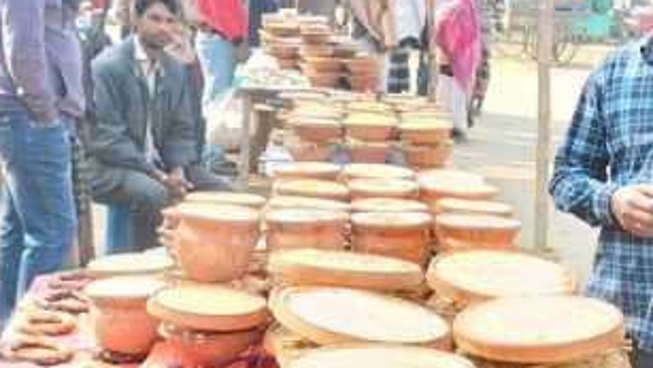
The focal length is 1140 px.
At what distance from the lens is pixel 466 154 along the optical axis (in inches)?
410

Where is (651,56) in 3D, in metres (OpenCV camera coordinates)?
(0.73, -0.29, 2.56)

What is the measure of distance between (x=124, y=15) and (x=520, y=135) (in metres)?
6.61

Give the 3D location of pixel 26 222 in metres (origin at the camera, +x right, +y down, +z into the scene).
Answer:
(-1.17, 0.15, 4.42)

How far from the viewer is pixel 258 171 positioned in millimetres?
7083

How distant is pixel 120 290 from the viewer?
2574mm

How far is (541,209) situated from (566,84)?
36.6ft

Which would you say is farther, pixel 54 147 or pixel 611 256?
pixel 54 147

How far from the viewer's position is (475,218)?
2.83 m

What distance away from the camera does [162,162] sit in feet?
16.7

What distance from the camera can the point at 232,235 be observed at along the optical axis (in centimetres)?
259

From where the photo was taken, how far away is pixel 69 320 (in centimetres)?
285

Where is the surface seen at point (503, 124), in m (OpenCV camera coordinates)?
(1.97, -0.67, 12.74)

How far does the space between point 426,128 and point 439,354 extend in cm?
232

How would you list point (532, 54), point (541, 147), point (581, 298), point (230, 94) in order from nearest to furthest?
point (581, 298)
point (541, 147)
point (230, 94)
point (532, 54)

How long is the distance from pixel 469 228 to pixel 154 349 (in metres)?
0.78

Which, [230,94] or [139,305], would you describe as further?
[230,94]

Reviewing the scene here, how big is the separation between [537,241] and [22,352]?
456 centimetres

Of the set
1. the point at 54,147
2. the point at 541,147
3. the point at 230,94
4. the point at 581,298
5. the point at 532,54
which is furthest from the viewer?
the point at 532,54

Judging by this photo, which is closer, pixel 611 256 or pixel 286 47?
pixel 611 256

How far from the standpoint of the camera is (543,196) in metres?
6.70

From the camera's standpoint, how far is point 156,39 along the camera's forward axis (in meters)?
4.80

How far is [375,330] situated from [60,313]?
3.69 ft
